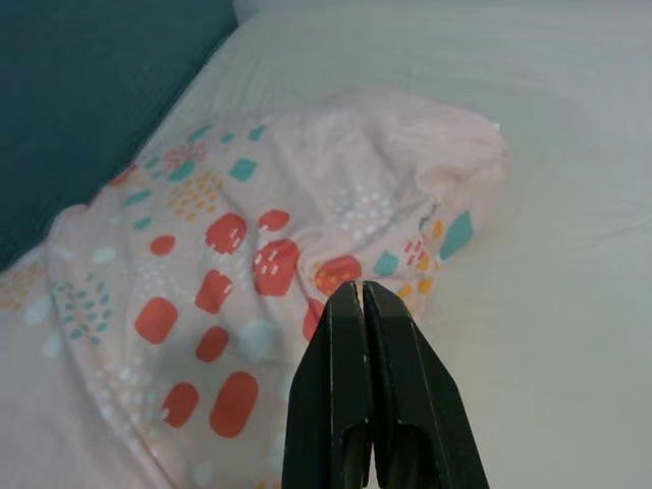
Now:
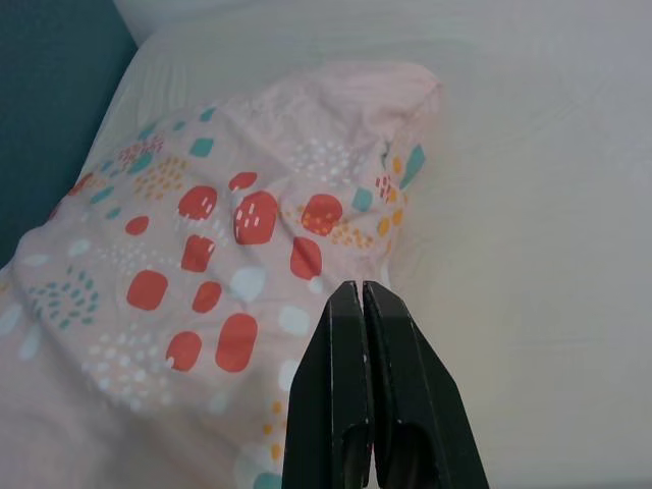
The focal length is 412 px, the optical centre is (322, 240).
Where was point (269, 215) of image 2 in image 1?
[289, 266]
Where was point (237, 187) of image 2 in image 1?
[266, 227]
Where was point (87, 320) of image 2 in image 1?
[95, 338]
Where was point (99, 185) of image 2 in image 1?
[137, 186]
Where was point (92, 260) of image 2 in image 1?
[112, 272]
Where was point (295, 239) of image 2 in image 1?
[310, 300]
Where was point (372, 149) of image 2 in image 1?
[416, 209]
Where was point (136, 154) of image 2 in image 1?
[180, 158]
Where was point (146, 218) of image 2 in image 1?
[172, 238]
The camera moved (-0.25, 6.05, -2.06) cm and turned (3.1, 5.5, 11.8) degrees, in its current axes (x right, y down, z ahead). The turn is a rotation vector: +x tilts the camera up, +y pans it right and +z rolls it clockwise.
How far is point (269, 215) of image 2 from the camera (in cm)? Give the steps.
Same point in image 1: (289, 266)
Lens distortion: small
Without the rotation = (289, 266) rotated by (-3.1, -5.5, -11.8) degrees = (257, 299)
Disparity in y = 299 − 215 = 84 px
Pixels from centre = 299 − 240 = 59 px
Depth = (focal length × move down − pixels from centre × move ahead) ÷ disparity = (412 × 6.05 − 59 × (-2.06)) ÷ 84 = (2492.6 − (-121.54)) ÷ 84 = 2614.14 ÷ 84 = 31.1 cm
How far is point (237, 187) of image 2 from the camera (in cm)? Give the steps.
Same point in image 1: (266, 227)
Lens distortion: small
Without the rotation = (266, 227) rotated by (-3.1, -5.5, -11.8) degrees = (226, 265)
Disparity in y = 265 − 187 = 78 px
Pixels from centre = 265 − 240 = 25 px
Depth = (focal length × move down − pixels from centre × move ahead) ÷ disparity = (412 × 6.05 − 25 × (-2.06)) ÷ 78 = (2492.6 − (-51.5)) ÷ 78 = 2544.1 ÷ 78 = 32.6 cm
